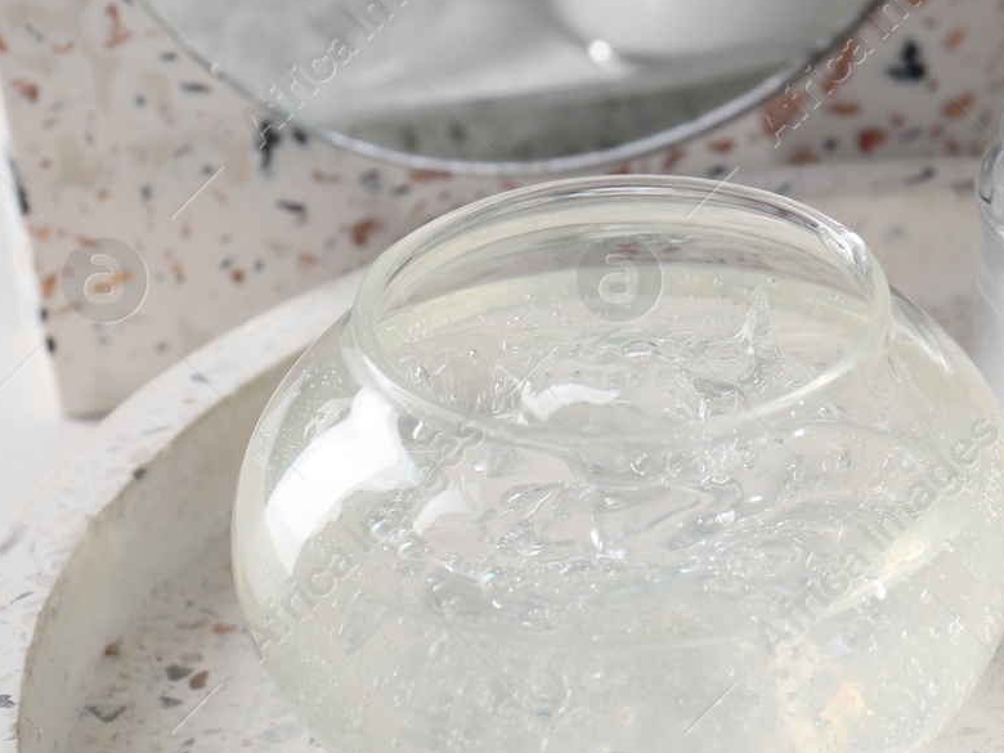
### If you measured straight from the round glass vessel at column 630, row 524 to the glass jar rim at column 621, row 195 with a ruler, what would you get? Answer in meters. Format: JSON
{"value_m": 0.061}

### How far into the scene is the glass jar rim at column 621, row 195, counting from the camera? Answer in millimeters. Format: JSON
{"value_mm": 425}

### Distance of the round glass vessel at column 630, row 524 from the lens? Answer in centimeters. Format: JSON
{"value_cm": 38.5}

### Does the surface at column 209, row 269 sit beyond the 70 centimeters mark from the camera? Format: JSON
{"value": false}

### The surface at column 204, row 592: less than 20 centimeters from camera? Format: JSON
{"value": false}

